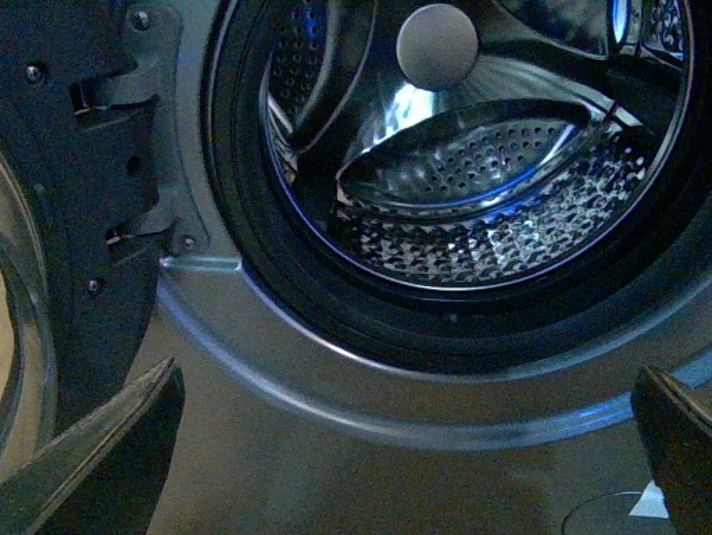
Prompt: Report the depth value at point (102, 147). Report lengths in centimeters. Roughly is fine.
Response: 29cm

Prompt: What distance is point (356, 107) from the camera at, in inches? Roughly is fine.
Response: 30in

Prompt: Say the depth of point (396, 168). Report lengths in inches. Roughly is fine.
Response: 31in

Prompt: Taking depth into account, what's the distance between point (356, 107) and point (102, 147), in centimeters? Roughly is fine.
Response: 51cm

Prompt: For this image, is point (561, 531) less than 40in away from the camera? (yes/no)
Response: yes

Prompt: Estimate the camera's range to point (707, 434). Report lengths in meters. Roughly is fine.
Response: 0.08m

